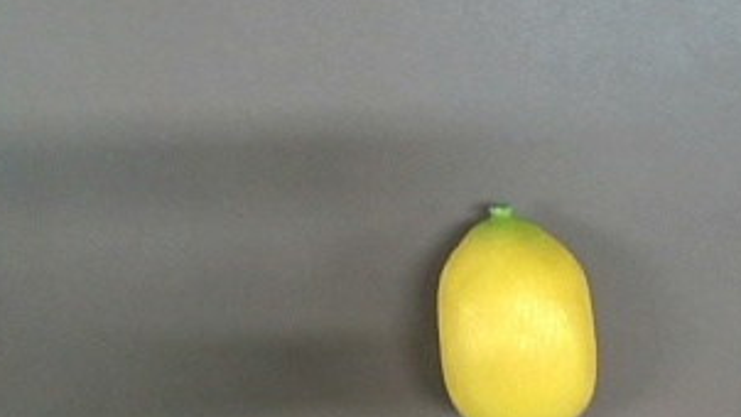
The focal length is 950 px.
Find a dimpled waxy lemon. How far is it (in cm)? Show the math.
Pixel: (518, 351)
Edge pixels: (441, 332), (593, 321)
Apparent size = √((593 - 441)² + (332 - 321)²) = 152 px
True size ≈ 5.5 cm
Distance from the camera = focal length · true size / apparent size = 950 · 5.5 / 152 = 34.4 cm
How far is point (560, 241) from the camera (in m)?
0.392
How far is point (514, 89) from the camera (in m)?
0.381
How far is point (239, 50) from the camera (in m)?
0.379
